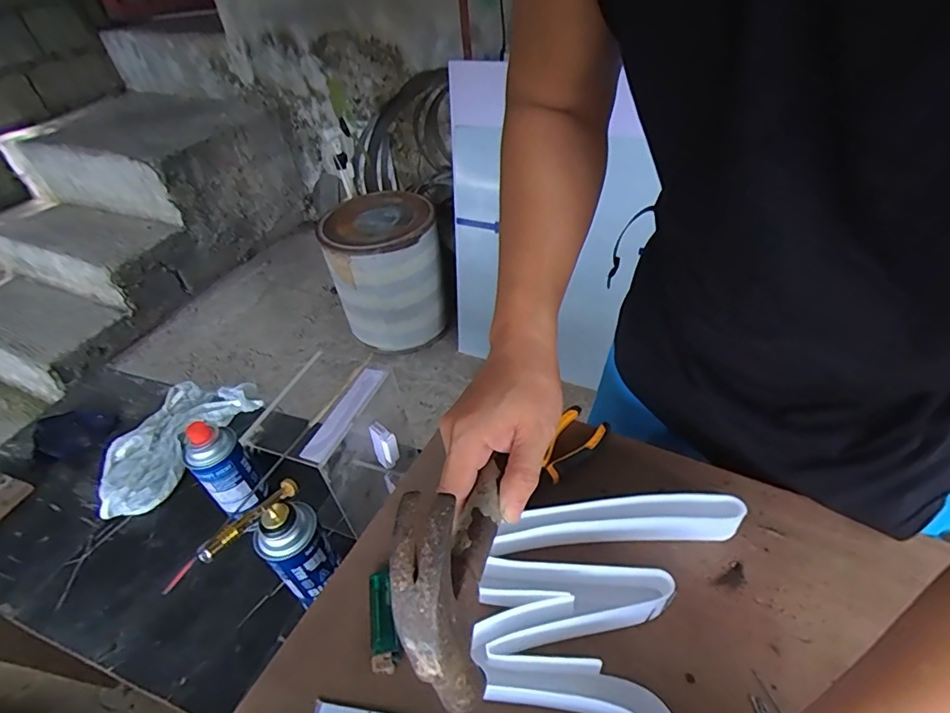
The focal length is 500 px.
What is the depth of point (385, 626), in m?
0.425
